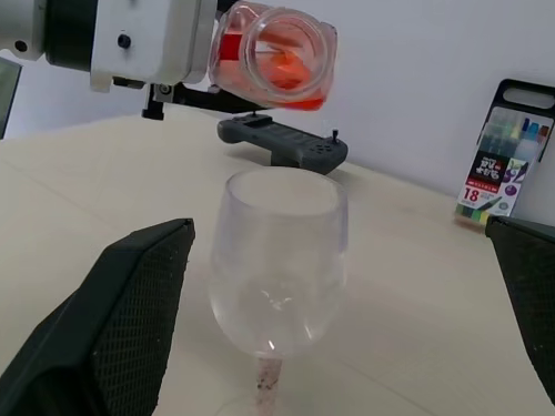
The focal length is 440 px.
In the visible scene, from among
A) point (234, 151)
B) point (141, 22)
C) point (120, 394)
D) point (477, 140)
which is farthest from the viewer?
point (234, 151)

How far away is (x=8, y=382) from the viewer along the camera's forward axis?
5.8cm

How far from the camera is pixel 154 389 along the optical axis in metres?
0.079

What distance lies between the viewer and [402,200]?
0.619 m

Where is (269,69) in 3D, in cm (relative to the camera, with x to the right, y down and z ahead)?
(-0.4, -6.5, 20.3)

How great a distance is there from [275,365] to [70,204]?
372 millimetres

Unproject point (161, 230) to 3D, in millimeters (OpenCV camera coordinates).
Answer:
(-24, 5, 91)

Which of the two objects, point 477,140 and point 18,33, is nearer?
point 18,33

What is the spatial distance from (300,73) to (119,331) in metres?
0.167

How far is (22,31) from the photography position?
207 millimetres

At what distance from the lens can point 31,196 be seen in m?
0.532

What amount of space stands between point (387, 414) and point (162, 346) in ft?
0.859

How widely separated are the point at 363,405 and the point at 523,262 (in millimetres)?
250

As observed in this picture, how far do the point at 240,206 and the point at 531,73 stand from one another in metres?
0.523

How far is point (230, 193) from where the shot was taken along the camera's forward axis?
0.665ft

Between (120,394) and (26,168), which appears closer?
(120,394)

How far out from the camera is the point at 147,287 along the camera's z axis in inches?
2.98

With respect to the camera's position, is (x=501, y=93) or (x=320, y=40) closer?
(x=320, y=40)

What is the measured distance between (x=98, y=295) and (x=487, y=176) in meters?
0.556

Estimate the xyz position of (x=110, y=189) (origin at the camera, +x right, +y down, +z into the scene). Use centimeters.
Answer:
(-21.3, -2.4, 56.5)

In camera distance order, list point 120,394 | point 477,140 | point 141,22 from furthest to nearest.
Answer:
point 477,140, point 141,22, point 120,394

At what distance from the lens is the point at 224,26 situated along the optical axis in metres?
0.202

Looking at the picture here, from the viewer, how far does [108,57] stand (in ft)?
0.634
